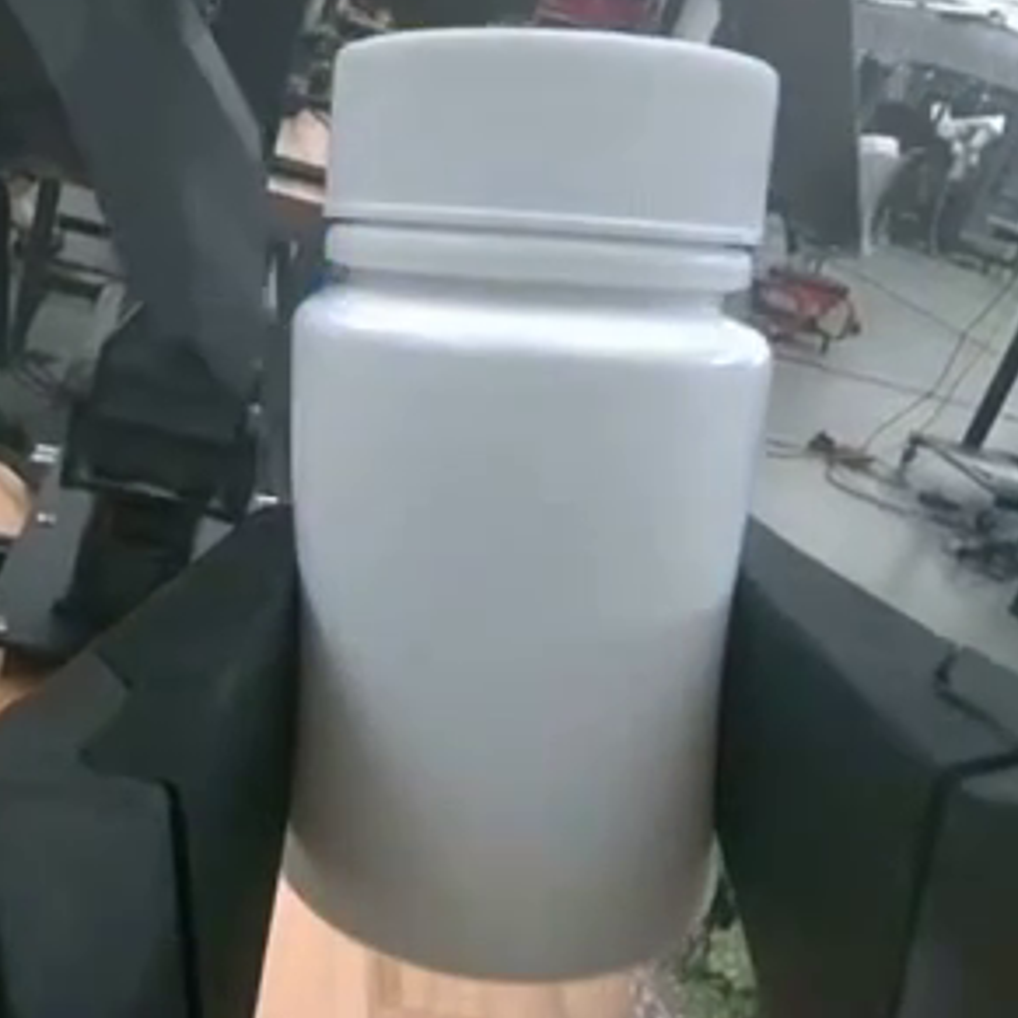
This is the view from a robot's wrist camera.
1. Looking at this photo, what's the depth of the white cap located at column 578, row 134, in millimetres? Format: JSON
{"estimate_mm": 78}
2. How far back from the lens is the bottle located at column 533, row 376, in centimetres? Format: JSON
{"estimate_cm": 7.9}
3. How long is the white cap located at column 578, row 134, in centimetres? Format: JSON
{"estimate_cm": 3.3}
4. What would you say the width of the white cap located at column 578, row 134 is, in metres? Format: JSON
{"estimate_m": 0.014}
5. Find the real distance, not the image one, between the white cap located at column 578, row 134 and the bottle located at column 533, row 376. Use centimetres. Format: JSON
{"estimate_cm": 1.7}
